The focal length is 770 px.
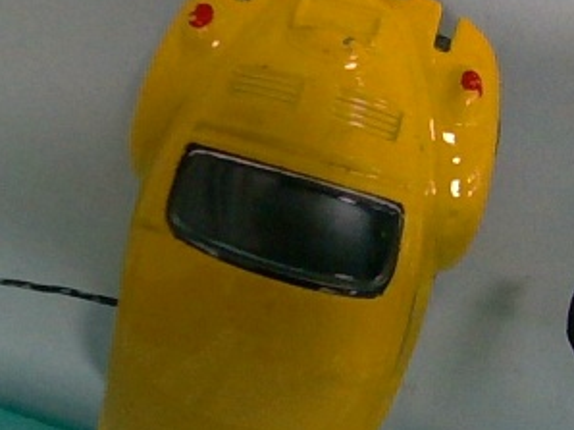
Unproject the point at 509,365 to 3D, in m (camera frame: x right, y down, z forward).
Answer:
(0.036, 0.024, 0.136)

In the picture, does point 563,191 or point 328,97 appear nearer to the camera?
point 328,97

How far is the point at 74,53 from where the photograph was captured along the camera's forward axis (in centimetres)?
12.0

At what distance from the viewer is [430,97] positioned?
9.1 cm

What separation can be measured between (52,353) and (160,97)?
0.09 meters

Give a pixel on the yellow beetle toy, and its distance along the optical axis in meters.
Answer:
(295, 294), 0.090 meters

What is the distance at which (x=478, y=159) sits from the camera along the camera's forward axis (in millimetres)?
94

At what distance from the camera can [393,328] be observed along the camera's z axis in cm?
9.3

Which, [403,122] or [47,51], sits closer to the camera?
[403,122]

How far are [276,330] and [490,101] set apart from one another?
3.7cm

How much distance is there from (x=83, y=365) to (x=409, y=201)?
0.335 feet

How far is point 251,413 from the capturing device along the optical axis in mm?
100

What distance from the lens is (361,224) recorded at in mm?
87

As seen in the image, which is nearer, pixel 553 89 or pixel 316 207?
pixel 316 207

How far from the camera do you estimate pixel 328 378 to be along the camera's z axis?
0.10 meters

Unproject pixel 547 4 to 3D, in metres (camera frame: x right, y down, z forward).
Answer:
(0.034, -0.028, 0.103)

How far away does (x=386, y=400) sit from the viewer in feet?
0.33
